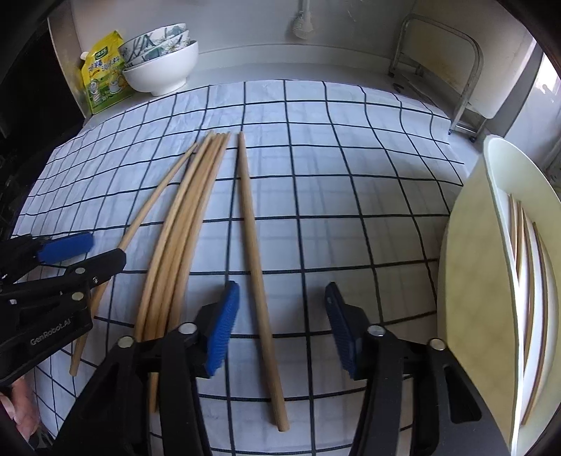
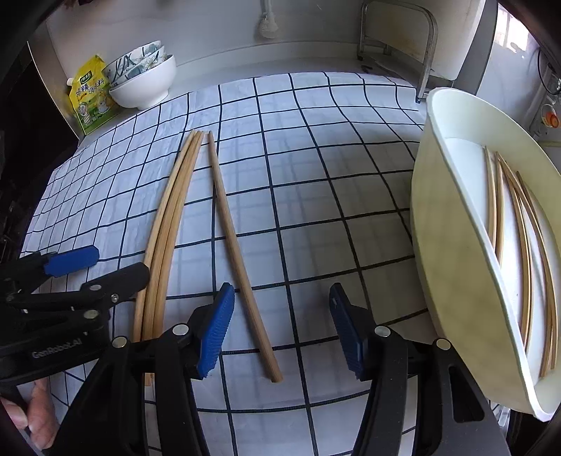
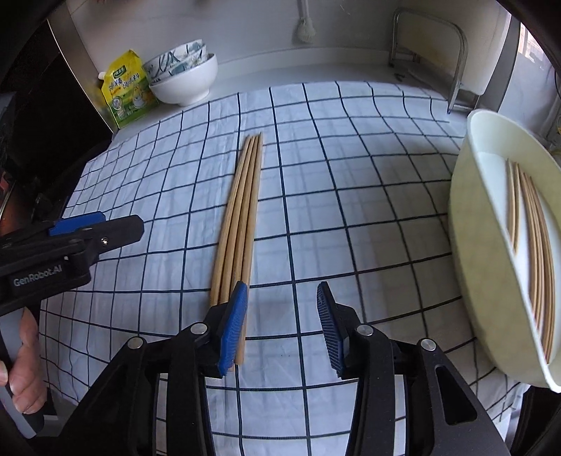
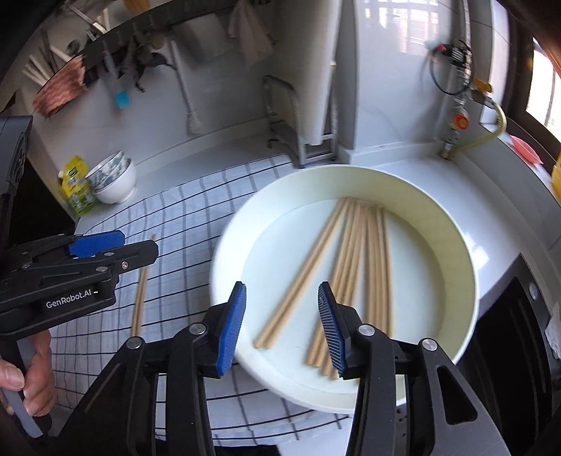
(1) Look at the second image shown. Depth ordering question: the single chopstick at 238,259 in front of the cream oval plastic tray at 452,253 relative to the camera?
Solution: no
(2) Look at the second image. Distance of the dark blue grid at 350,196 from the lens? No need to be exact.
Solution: As far as I can tell, the dark blue grid at 350,196 is 6 in from the camera.
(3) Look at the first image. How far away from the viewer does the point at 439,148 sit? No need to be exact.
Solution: Seen from the camera, the point at 439,148 lies at a depth of 8 in.
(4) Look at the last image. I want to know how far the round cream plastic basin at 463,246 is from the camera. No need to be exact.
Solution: The round cream plastic basin at 463,246 is at a depth of 7 in.
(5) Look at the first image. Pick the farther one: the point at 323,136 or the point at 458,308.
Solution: Of the pair the point at 323,136 and the point at 458,308, the one farther out is the point at 323,136.
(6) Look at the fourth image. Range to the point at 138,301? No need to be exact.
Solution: From the lens, the point at 138,301 is about 11 in away.
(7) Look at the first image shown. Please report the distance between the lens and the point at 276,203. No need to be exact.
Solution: Looking through the camera, the point at 276,203 is about 6 in away.
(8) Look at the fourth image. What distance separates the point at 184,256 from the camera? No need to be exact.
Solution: The distance between the lens and the point at 184,256 is 13 in.
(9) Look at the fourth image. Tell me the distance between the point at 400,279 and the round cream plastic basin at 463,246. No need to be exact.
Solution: Taking depth into account, the point at 400,279 and the round cream plastic basin at 463,246 are 4 in apart.
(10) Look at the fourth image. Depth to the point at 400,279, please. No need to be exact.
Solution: Relative to the camera, the point at 400,279 sits at a depth of 9 in.
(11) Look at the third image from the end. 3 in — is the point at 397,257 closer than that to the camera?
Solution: no
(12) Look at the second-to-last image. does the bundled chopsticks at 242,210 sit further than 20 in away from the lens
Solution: no
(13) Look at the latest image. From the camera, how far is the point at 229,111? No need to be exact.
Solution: The image puts the point at 229,111 at a depth of 19 in.
